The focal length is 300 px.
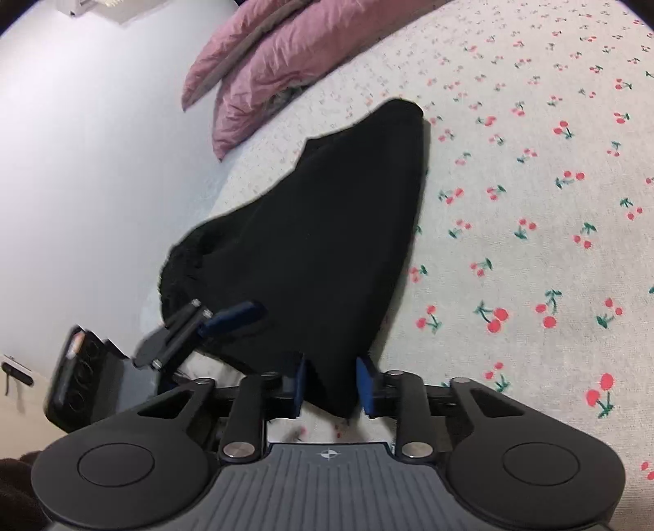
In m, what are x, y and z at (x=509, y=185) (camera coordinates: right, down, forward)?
(0.102, -0.057, 0.145)

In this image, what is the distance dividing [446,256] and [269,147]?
1.878 feet

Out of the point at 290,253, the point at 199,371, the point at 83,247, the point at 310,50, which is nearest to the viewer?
the point at 290,253

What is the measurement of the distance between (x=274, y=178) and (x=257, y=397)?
447mm

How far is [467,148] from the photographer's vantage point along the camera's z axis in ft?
0.60

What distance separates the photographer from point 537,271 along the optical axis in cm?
11.4

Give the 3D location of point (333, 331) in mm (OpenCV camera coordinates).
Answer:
(2, 27, 176)

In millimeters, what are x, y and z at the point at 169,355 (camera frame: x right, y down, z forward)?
(-128, 56, 212)

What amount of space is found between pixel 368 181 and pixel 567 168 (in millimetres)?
143

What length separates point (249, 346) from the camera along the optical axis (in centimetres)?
23.1

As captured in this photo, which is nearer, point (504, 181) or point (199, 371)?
point (504, 181)

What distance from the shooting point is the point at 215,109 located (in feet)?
2.85

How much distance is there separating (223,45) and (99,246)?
1.06 meters

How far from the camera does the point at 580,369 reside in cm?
8.4

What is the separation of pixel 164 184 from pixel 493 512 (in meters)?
1.66

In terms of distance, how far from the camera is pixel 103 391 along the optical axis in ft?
0.59

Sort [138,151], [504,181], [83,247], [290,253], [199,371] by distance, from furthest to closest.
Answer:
[138,151]
[83,247]
[199,371]
[290,253]
[504,181]

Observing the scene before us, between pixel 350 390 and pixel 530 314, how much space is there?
91mm

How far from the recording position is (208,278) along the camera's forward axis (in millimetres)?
365

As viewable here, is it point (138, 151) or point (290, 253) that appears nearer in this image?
point (290, 253)

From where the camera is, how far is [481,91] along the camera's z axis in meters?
0.20

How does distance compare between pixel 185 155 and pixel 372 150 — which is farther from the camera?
pixel 185 155

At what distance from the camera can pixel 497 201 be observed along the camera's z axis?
0.481 feet
